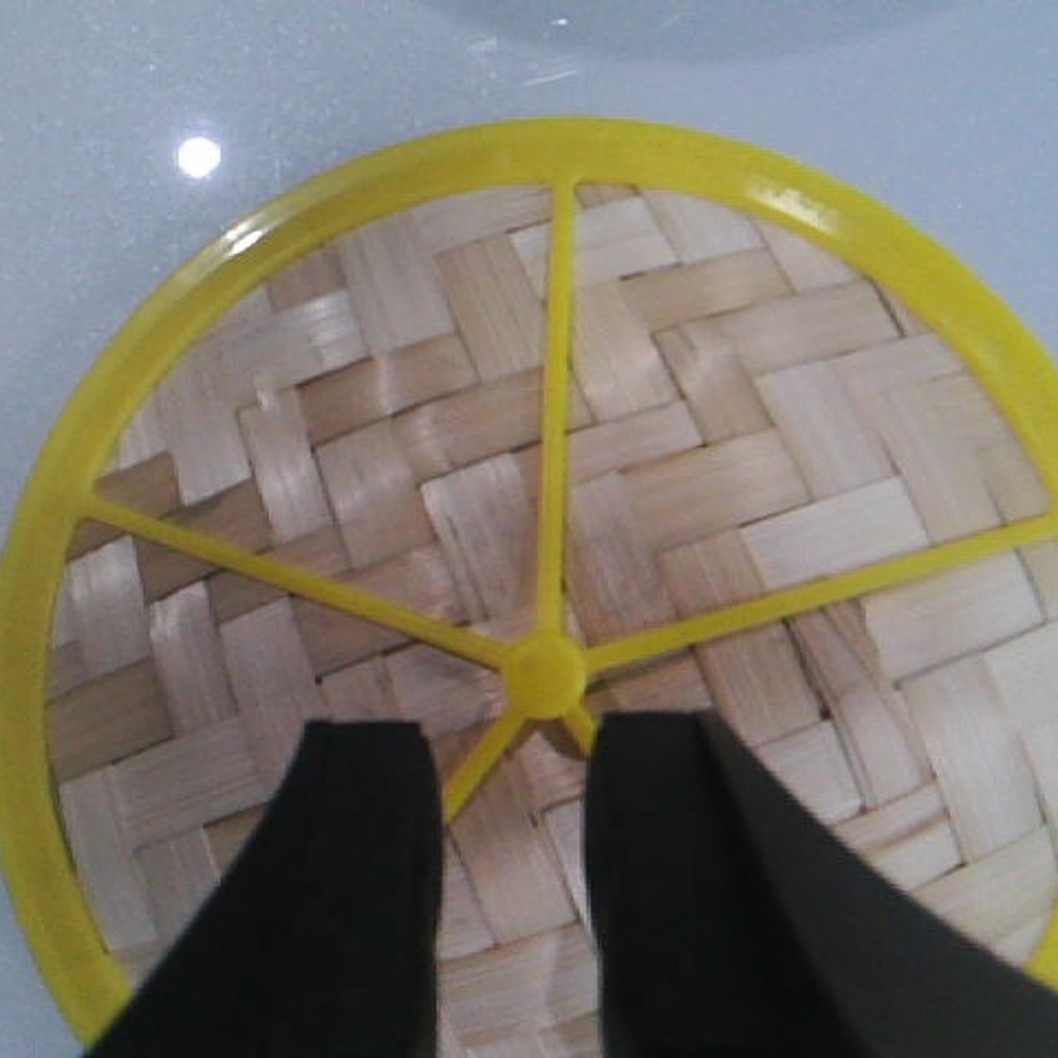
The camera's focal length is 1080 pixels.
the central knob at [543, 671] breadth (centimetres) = 1.4
